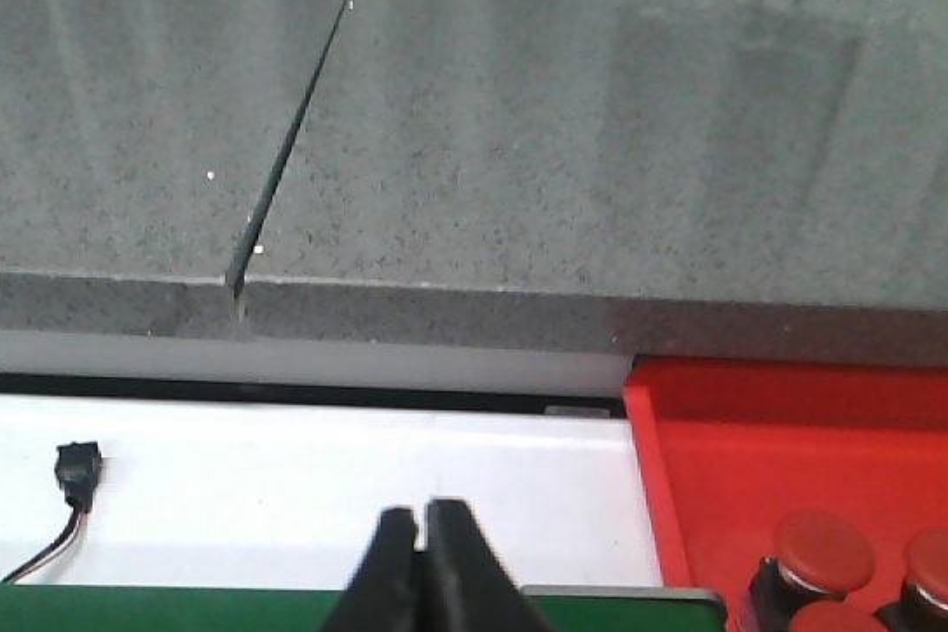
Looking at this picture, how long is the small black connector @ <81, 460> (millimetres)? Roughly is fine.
34 millimeters

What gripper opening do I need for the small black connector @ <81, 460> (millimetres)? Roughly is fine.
23 millimeters

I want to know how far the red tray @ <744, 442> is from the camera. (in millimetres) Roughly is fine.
484 millimeters

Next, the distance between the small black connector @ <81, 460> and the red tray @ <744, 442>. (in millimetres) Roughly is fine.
361 millimeters

